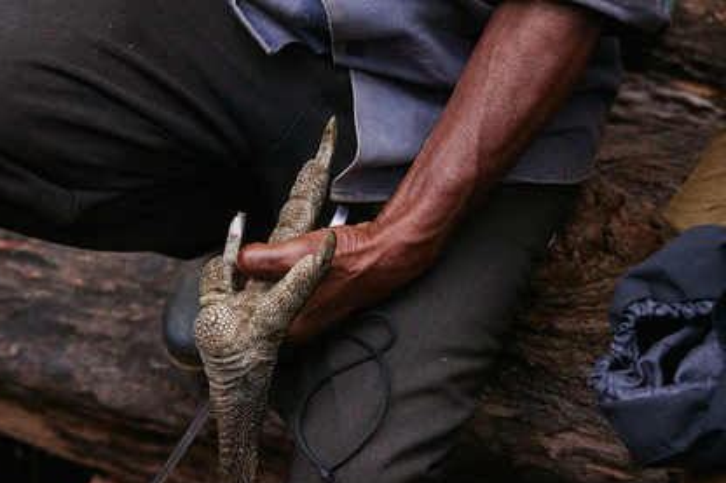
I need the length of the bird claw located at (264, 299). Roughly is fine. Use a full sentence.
Lengthwise, the bird claw located at (264, 299) comes in at around 19 cm.
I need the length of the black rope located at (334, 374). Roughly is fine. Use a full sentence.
Lengthwise, the black rope located at (334, 374) comes in at around 12 cm.
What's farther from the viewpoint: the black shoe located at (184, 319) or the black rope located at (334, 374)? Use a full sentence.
Of the black shoe located at (184, 319) and the black rope located at (334, 374), the camera is farther from the black shoe.
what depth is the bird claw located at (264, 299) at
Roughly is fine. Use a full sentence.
The bird claw located at (264, 299) is at a depth of 60 cm.
